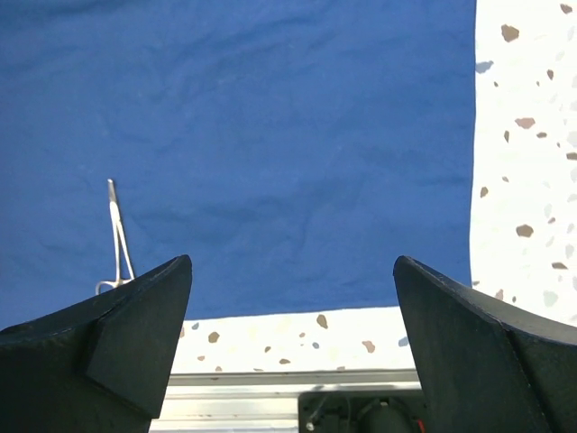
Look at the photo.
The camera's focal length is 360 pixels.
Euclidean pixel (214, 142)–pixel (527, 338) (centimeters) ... 34
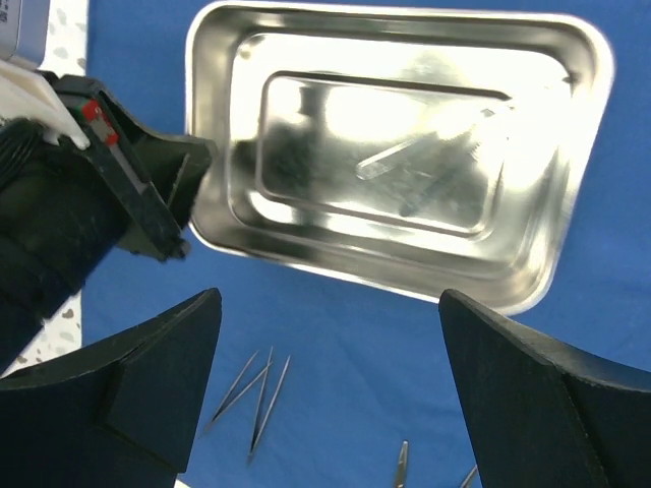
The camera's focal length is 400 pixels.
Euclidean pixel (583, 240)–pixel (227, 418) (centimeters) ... 33
